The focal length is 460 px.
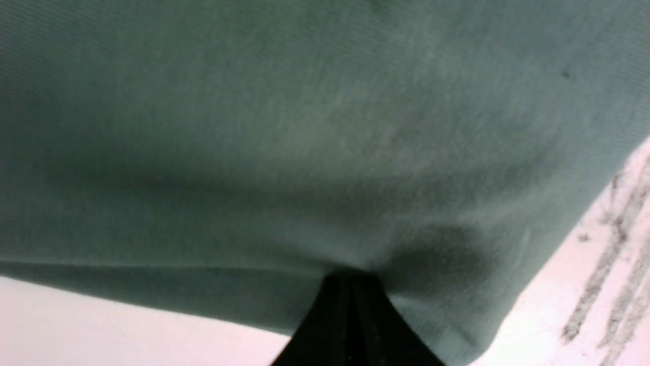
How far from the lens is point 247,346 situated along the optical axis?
0.130 meters

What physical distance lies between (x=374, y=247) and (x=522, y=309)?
50 mm

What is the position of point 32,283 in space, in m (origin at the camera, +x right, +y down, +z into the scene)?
(-0.081, 0.025, 0.123)

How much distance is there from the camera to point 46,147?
0.104 meters

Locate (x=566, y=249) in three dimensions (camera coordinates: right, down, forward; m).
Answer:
(0.060, 0.015, 0.121)

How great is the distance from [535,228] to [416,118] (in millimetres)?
42

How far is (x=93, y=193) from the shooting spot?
10.8 centimetres

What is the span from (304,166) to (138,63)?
41 millimetres

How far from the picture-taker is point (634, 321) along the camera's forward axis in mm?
127

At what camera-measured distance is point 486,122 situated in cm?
10.1

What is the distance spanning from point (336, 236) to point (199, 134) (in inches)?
1.55

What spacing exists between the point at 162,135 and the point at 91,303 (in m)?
0.055

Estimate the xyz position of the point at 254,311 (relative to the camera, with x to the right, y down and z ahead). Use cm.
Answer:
(-2.1, 3.2, 12.3)

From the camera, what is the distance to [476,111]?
10.0 centimetres

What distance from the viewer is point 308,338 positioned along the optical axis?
0.085 m

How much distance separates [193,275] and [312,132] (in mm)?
51

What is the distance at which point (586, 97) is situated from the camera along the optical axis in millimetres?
100

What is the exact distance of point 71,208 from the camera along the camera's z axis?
0.109m
